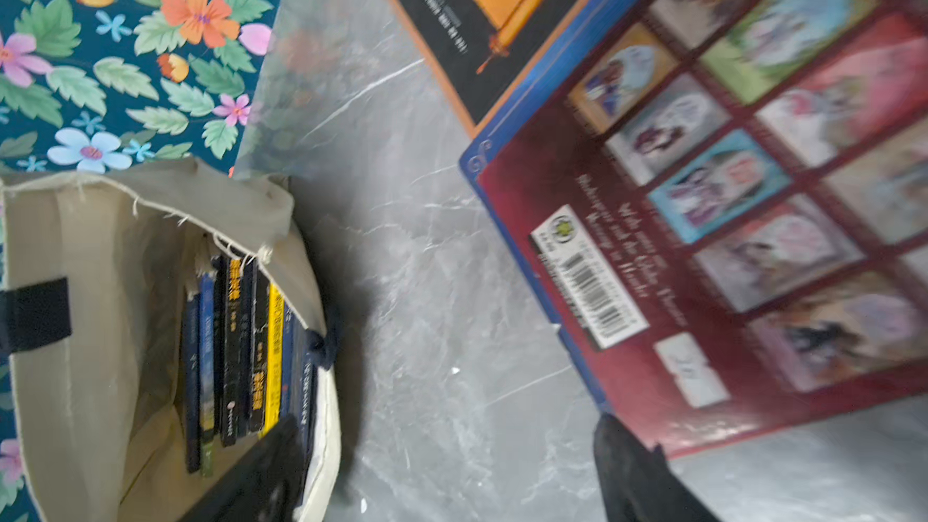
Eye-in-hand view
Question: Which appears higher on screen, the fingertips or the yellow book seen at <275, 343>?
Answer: the yellow book seen at <275, 343>

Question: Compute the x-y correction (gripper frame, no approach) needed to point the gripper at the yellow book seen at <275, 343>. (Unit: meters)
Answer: left: 0.165 / down: 0.164

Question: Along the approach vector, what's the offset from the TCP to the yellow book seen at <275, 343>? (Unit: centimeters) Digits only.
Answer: 20.6

